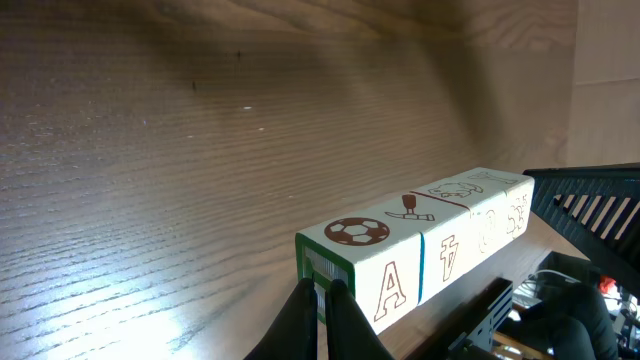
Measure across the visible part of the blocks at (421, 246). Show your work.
Actual span ≈ 4.0 cm
Opposite edges: (402, 193), (438, 292)
Span in the image = √((438 - 402)² + (292 - 193)²) = 105 px
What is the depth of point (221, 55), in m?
0.209
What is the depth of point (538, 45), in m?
0.560
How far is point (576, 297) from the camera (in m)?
1.660
